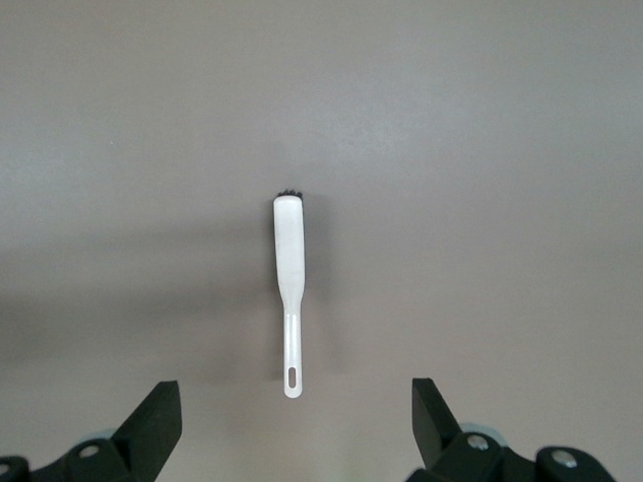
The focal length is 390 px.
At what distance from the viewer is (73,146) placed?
0.560 meters

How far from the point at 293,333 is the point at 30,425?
1.530ft

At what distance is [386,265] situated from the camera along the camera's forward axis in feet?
1.998

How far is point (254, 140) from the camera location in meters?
0.566

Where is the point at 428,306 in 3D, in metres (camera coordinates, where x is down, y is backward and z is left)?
(0.105, -0.622, -0.169)

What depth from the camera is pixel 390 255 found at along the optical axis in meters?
0.607

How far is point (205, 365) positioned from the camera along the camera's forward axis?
62.9 centimetres

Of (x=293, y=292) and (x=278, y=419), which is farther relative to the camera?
(x=278, y=419)

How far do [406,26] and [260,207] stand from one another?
1.072 ft

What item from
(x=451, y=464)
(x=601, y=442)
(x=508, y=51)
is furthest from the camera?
(x=601, y=442)

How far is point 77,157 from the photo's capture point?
56.3 cm

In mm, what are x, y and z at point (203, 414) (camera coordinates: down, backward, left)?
(285, -641, 194)

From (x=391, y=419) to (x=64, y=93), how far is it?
2.303ft

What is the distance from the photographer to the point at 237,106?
1.825ft

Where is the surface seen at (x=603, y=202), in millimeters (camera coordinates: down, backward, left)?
(-59, -595, -433)

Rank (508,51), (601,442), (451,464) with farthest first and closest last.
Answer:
(601,442) > (508,51) > (451,464)

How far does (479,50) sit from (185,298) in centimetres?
56.7

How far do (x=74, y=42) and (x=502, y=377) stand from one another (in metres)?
0.816

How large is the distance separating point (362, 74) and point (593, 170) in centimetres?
37.8

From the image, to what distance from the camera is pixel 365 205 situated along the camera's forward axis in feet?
1.940

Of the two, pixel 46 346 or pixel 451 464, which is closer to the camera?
pixel 451 464

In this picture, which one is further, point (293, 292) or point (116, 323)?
point (116, 323)

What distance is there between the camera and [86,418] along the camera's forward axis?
0.634 metres
